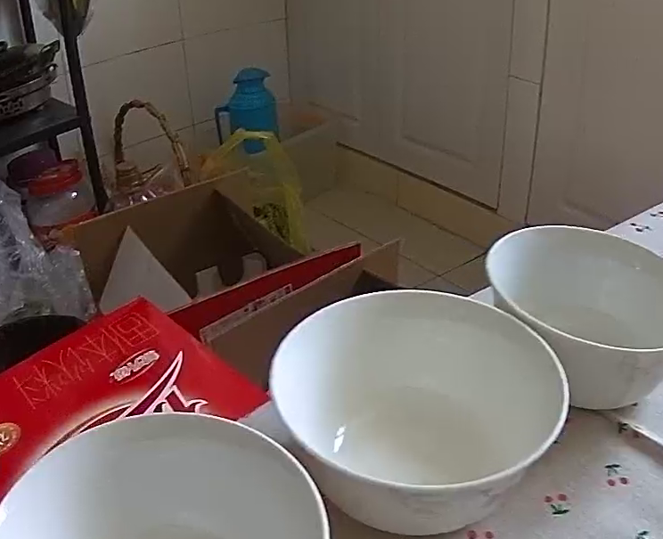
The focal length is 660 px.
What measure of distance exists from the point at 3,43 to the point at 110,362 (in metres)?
1.070

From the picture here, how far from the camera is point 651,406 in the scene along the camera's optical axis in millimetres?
298

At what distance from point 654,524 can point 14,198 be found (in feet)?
3.488

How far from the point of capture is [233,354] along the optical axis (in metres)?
0.714

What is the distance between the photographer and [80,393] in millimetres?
539

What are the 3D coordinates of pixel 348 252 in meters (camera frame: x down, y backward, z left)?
(-0.022, -0.842, -0.022)

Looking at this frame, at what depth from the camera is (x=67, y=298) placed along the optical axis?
3.474 ft

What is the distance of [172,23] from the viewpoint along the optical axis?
163.3 cm

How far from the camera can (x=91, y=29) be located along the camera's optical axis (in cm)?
151.2

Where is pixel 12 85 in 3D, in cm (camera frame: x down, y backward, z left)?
(-41.5, -125.0, 66.1)

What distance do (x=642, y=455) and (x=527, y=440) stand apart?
0.078m

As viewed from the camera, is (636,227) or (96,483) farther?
(636,227)

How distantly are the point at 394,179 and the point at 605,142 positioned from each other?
2.074ft

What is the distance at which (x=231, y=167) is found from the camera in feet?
4.283

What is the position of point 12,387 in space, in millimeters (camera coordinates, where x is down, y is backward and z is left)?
(95, -554, 294)

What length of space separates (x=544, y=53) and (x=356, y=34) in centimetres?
56.1

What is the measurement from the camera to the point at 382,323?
0.287 m

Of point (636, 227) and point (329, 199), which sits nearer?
point (636, 227)

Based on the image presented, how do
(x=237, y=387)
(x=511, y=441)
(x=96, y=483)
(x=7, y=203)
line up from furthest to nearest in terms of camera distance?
(x=7, y=203), (x=237, y=387), (x=511, y=441), (x=96, y=483)

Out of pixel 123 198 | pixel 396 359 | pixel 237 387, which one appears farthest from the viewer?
pixel 123 198

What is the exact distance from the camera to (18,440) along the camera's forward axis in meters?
0.495

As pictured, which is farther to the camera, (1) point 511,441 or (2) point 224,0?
(2) point 224,0

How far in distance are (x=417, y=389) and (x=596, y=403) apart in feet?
0.274
